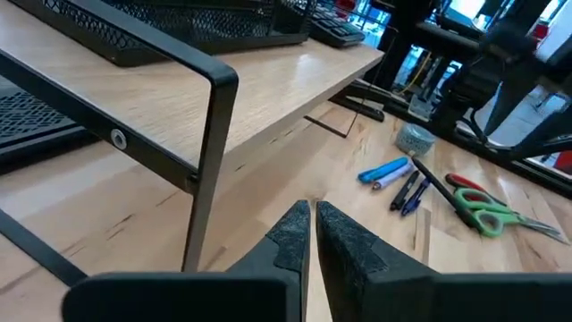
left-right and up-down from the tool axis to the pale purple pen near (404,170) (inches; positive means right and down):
[6.6, 4.2]
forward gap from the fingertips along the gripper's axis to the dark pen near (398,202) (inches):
9.3
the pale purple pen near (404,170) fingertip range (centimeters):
37.8
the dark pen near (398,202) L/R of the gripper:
right
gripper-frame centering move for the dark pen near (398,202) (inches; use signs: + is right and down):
[5.1, 4.6]
